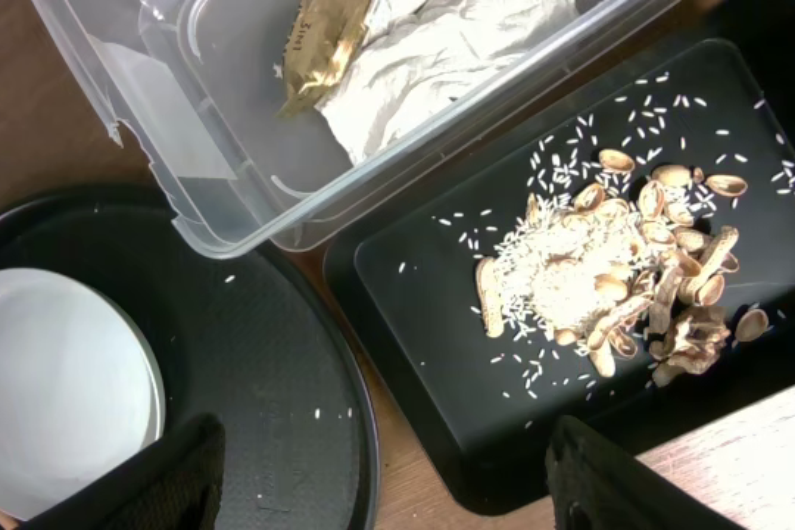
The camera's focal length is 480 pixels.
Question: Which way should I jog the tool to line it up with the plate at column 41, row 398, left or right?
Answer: left

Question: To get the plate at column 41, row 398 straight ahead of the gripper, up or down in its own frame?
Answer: down

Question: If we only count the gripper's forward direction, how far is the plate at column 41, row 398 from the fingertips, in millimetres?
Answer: about 204 mm

